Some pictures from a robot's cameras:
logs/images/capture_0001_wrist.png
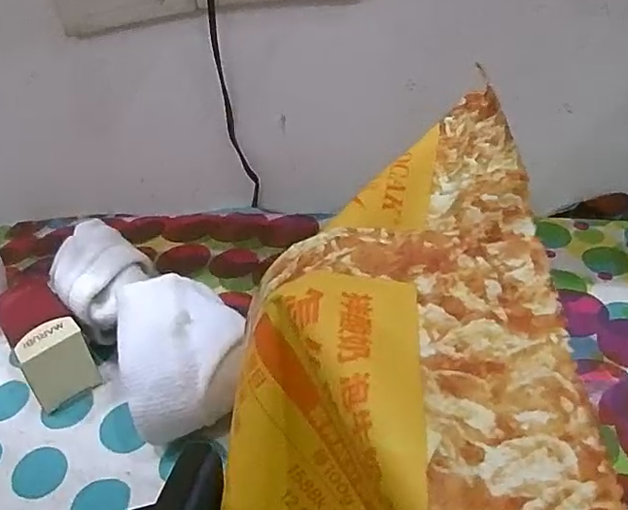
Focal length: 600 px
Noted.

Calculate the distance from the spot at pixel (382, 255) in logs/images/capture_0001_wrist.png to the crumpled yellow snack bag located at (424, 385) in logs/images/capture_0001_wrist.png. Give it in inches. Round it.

1

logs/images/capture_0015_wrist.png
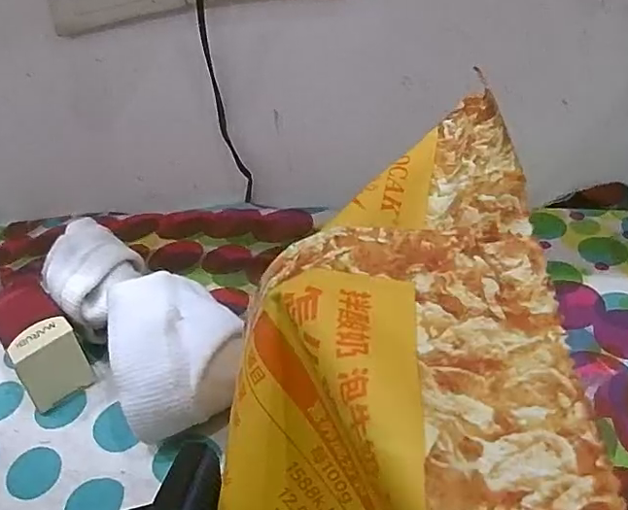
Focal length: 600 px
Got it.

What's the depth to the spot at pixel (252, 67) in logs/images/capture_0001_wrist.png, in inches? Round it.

12

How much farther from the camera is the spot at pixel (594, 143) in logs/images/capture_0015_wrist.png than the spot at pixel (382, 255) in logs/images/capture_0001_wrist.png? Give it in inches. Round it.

7

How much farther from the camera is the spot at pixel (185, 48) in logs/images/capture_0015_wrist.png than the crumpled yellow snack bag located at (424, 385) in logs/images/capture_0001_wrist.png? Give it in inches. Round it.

9

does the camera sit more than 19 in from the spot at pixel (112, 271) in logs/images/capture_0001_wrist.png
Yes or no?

No

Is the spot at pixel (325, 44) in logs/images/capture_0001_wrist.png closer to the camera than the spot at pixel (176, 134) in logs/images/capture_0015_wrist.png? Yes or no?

Yes

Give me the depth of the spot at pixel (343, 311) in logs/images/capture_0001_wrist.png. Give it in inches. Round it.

3

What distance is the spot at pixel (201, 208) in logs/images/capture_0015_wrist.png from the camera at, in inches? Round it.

14

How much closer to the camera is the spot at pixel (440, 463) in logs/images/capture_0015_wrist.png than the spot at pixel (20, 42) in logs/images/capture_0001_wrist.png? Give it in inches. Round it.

10

